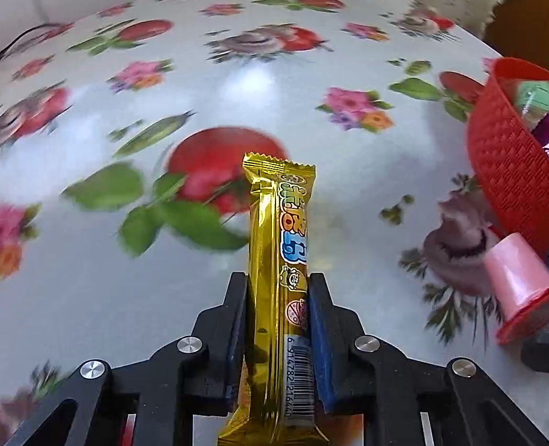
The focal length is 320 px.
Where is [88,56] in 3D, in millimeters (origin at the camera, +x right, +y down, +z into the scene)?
(-193, -168, 257)

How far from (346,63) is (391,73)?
41mm

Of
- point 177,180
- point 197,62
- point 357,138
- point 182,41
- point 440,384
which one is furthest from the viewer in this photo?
point 182,41

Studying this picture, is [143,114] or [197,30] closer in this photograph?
[143,114]

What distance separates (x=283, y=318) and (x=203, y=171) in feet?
0.32

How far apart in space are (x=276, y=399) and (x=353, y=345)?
0.03 meters

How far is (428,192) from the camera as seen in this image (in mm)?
168

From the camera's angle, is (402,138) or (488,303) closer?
(488,303)

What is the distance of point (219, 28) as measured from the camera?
0.29 metres

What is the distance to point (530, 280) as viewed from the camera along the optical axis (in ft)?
0.34

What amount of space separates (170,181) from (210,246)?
0.05m

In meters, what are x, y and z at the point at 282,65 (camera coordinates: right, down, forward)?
(0.006, -0.129, 0.241)

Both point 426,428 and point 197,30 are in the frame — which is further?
point 197,30

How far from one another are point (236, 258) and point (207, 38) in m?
0.24

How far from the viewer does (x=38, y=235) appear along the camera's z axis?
5.45 inches

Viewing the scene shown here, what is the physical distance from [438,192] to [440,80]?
15.4cm

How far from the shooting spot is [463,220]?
0.520ft

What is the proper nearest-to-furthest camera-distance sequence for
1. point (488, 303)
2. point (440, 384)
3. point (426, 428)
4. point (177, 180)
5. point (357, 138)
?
1. point (440, 384)
2. point (426, 428)
3. point (488, 303)
4. point (177, 180)
5. point (357, 138)

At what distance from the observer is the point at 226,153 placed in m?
0.18

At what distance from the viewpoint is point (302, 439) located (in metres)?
0.09

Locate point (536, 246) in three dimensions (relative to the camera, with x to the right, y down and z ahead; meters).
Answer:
(0.144, 0.016, 0.133)

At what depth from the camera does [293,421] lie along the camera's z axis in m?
0.09

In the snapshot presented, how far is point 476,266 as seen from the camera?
14.2cm
